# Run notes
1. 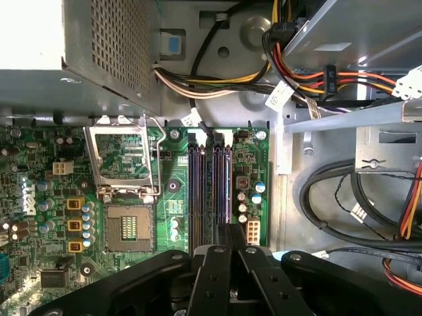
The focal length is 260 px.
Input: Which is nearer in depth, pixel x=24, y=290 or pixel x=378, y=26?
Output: pixel x=378, y=26
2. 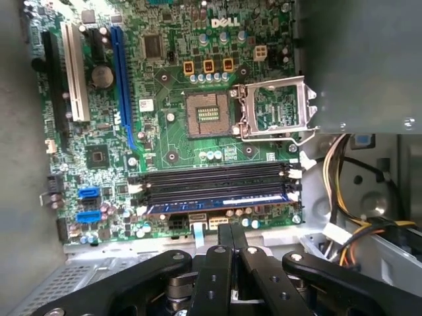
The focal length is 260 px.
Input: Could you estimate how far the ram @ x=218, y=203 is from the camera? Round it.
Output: roughly 24 centimeters
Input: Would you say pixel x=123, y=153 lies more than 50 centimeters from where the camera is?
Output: no
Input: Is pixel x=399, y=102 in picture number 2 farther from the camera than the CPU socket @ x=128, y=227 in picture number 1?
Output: no
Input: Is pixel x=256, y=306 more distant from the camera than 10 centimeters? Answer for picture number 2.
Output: no
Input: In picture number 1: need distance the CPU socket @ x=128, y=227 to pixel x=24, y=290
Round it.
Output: roughly 11 centimeters
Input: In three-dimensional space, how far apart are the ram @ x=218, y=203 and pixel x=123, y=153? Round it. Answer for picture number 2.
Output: roughly 10 centimeters
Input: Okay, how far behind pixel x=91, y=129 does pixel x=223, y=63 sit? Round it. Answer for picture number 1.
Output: roughly 3 centimeters
